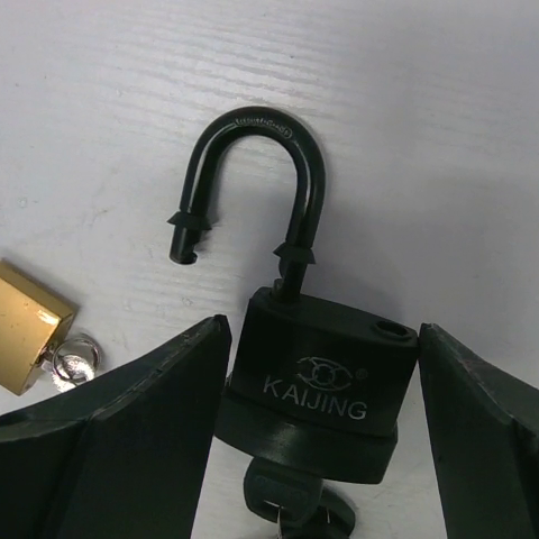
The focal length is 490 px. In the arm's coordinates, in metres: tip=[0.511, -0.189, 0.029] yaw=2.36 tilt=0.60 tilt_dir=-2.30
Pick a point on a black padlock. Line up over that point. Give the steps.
Black padlock: at (325, 376)
Going straight down, the gripper lands at: (320, 330)
Error right in the picture ≈ 0.002 m
Error up in the picture ≈ -0.008 m
Picture right, in the arm's axes = (cos(yaw), sin(yaw)) = (cos(2.36), sin(2.36)) = (-0.710, 0.704)
Picture up, in the arm's axes = (-sin(yaw), cos(yaw)) = (-0.704, -0.710)
Move = error right × picture right + error up × picture up = 0.002 × (-0.710, 0.704) + (-0.008) × (-0.704, -0.710) = (0.004, 0.007) m
Target = tip + move = (0.511, -0.189) + (0.004, 0.007) = (0.515, -0.182) m
Length of the move = √(0.004² + 0.007²) = 0.008 m
Lined up before the move (within 0.02 m)? 0.008 < 0.02, so yes
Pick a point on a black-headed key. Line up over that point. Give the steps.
Black-headed key: at (297, 508)
Going straight down, the gripper lands at: (320, 330)
Error right in the picture ≈ -0.008 m
Error up in the picture ≈ -0.060 m
Picture right, in the arm's axes = (cos(yaw), sin(yaw)) = (cos(2.36), sin(2.36)) = (-0.710, 0.704)
Picture up, in the arm's axes = (-sin(yaw), cos(yaw)) = (-0.704, -0.710)
Move = error right × picture right + error up × picture up = -0.008 × (-0.710, 0.704) + (-0.060) × (-0.704, -0.710) = (0.048, 0.037) m
Target = tip + move = (0.511, -0.189) + (0.048, 0.037) = (0.559, -0.152) m
Length of the move = √(0.048² + 0.037²) = 0.061 m
Lined up before the move (within 0.02 m)? 0.061 ≥ 0.02, so no
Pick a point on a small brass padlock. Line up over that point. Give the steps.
Small brass padlock: at (8, 326)
Going straight down, the gripper lands at: (320, 330)
Error right in the picture ≈ -0.104 m
Error up in the picture ≈ -0.003 m
Picture right, in the arm's axes = (cos(yaw), sin(yaw)) = (cos(2.36), sin(2.36)) = (-0.710, 0.704)
Picture up, in the arm's axes = (-sin(yaw), cos(yaw)) = (-0.704, -0.710)
Move = error right × picture right + error up × picture up = -0.104 × (-0.710, 0.704) + (-0.003) × (-0.704, -0.710) = (0.076, -0.071) m
Target = tip + move = (0.511, -0.189) + (0.076, -0.071) = (0.587, -0.260) m
Length of the move = √(0.076² + (-0.071)²) = 0.104 m
Lined up before the move (within 0.02 m)? 0.104 ≥ 0.02, so no
